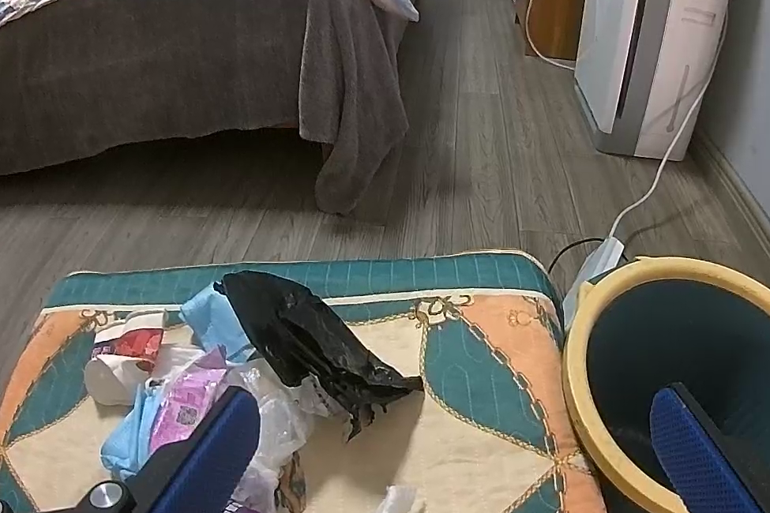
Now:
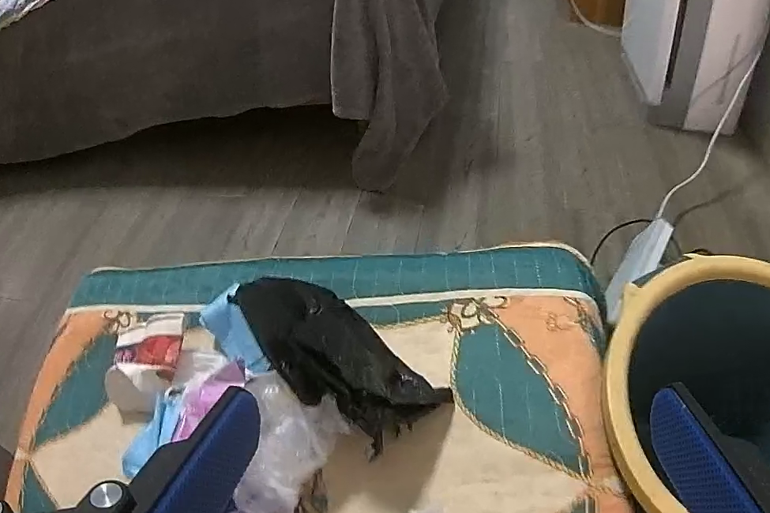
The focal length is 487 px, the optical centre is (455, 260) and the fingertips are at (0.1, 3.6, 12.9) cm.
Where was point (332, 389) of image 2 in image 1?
[314, 368]
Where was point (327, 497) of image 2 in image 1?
[305, 482]
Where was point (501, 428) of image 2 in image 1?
[470, 413]
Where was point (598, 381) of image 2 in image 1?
[559, 370]
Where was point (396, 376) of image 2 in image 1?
[370, 366]
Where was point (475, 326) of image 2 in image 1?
[442, 322]
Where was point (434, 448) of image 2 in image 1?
[407, 433]
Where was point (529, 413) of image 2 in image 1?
[496, 399]
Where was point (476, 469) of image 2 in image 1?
[448, 451]
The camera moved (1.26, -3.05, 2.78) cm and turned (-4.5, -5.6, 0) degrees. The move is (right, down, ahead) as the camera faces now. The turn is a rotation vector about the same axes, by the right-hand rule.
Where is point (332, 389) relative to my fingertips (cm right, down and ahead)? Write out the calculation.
Same point in image 1: (314, 368)
Lens distortion: small
Corrected for the turn = (314, 368) rotated by (4.5, 5.6, 0) degrees = (366, 326)
Parallax in y = 326 - 389 = -63 px
Pixels from centre = 326 - 260 = 66 px
Depth = (focal length · move down - pixels from centre · move ahead) / parallax = (487 · (-3.05) - 66 · 2.78) / (-63) = (-1485.35 - 183.48) / (-63) = -1668.83 / (-63) = 26.5 cm
Right of the camera ≈ -7.0 cm
Down from the camera ≈ 7.4 cm
Offset = (right, down, depth) - fingertips = (-7.0, 7.4, 26.5) - (0.1, 3.6, 12.9) = (-7.1, 3.8, 13.6) cm
Between the fingers? no
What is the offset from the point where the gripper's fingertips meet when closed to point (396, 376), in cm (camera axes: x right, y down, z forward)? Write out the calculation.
Same point in image 1: (370, 366)
Lens distortion: small
Corrected for the turn = (370, 366) rotated by (4.5, 5.6, 0) degrees = (419, 325)
Parallax in y = 325 - 376 = -51 px
Pixels from centre = 325 - 260 = 65 px
Depth = (focal length · move down - pixels from centre · move ahead) / parallax = (487 · (-3.05) - 65 · 2.78) / (-51) = (-1485.35 - 180.7) / (-51) = -1666.05 / (-51) = 32.7 cm
Right of the camera ≈ -4.0 cm
Down from the camera ≈ 8.0 cm
Offset = (right, down, depth) - fingertips = (-4.0, 8.0, 32.7) - (0.1, 3.6, 12.9) = (-4.1, 4.4, 19.8) cm
Between the fingers? no
